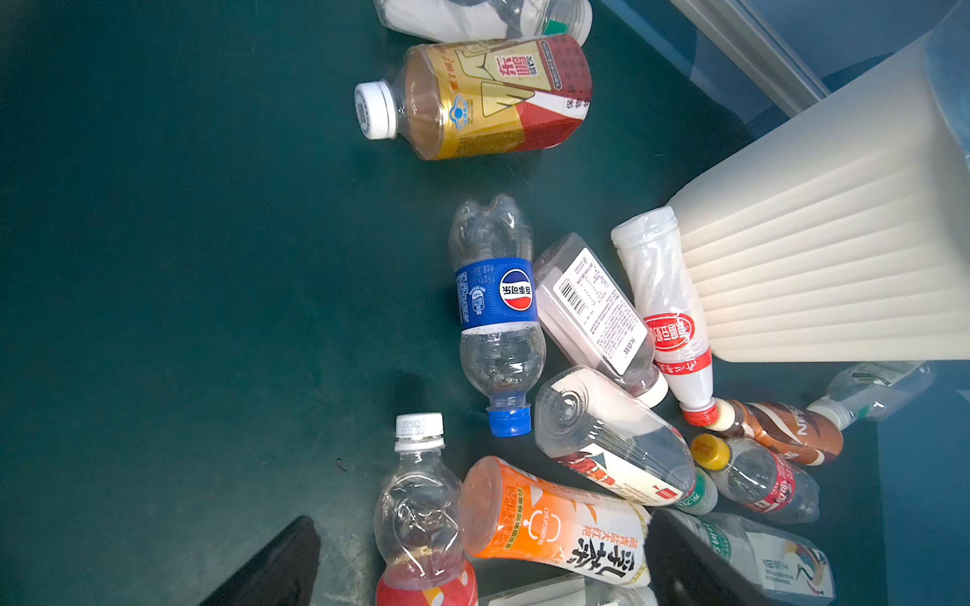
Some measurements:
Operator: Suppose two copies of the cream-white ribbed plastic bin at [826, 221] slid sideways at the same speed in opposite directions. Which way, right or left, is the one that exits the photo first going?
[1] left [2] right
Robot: 2
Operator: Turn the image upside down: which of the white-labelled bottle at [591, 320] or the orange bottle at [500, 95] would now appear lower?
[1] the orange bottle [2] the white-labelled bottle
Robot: 1
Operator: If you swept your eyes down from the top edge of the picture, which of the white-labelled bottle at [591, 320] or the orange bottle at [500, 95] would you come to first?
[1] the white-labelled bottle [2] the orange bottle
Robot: 2
